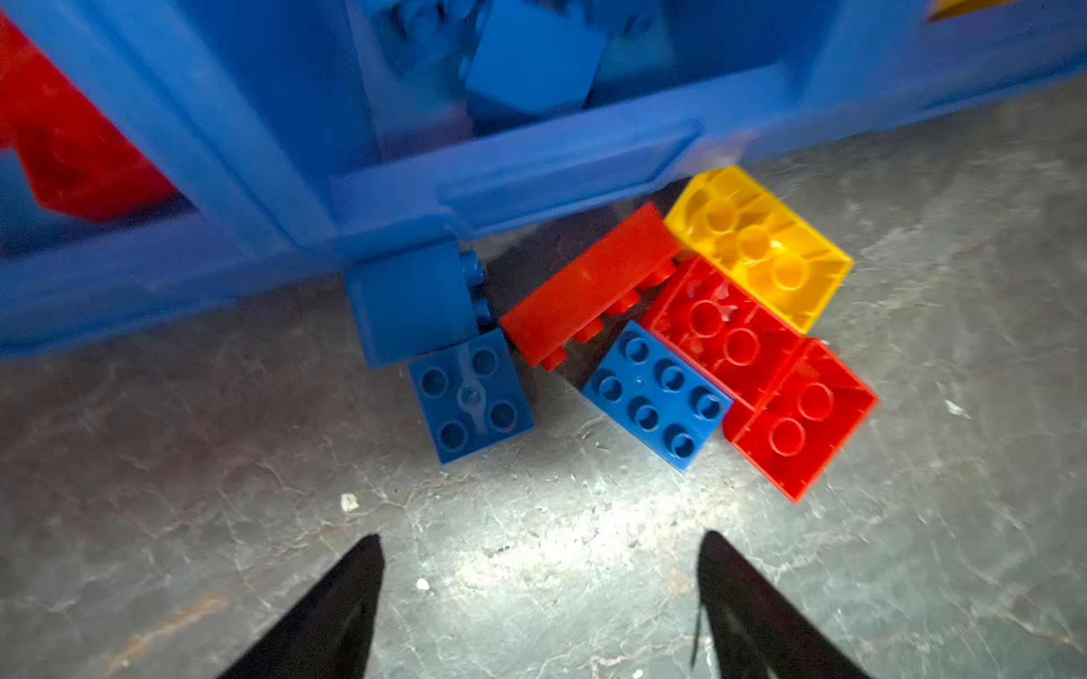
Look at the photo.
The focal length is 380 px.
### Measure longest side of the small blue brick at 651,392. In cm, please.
about 5 cm

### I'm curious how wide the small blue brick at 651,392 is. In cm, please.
about 3 cm

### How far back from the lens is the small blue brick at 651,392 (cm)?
about 14 cm

